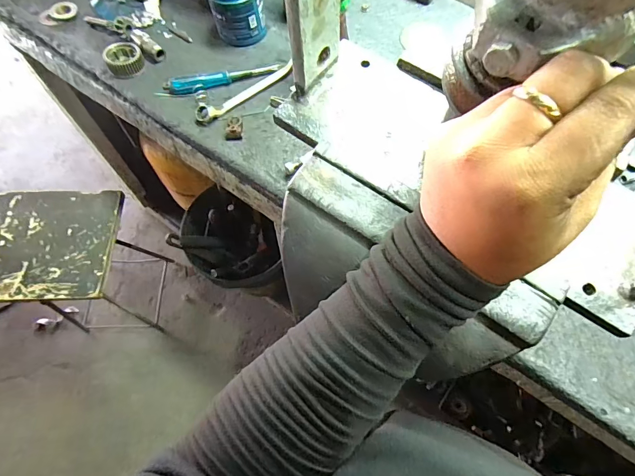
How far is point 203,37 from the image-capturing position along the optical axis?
73.0cm

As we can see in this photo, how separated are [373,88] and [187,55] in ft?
1.749

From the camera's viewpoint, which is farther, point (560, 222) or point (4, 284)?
point (4, 284)

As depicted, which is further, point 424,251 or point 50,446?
point 50,446

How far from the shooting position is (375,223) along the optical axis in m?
0.256

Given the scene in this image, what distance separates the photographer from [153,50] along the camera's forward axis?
0.707m

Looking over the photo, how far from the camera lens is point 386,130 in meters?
0.303

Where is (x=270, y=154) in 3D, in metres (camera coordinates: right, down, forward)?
(-0.075, -0.136, 0.614)

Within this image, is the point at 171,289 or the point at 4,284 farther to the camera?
the point at 171,289

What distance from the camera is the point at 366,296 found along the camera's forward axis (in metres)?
0.203

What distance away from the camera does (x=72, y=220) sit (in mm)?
915

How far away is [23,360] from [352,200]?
60.57 inches

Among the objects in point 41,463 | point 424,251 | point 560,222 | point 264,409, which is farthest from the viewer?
point 41,463

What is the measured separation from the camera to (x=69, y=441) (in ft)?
4.374

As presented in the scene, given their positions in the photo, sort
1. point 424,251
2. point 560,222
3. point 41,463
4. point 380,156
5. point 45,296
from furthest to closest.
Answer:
point 41,463 > point 45,296 > point 380,156 > point 424,251 > point 560,222

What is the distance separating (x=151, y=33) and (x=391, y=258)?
0.761m

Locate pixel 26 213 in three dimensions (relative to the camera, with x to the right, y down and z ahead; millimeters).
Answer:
(-689, -58, 929)

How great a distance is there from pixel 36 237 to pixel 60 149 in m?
0.917

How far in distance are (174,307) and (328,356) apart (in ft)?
4.097

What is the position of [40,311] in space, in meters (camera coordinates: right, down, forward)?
(-0.953, 0.253, 1.344)

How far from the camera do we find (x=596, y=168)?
0.127 meters

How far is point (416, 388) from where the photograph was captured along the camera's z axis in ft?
3.777

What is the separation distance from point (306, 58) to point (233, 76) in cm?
45.6
